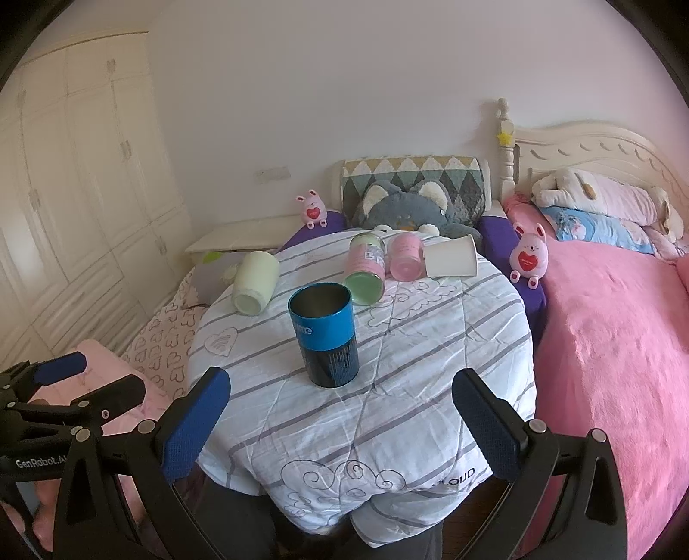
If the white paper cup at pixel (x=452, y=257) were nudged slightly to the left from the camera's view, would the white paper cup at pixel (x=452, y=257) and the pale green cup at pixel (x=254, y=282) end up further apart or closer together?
Closer together

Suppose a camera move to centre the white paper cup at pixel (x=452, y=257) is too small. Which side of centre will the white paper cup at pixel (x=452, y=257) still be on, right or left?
Right

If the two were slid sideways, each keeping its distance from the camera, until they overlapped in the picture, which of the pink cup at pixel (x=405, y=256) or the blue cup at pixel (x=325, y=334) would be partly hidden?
The pink cup

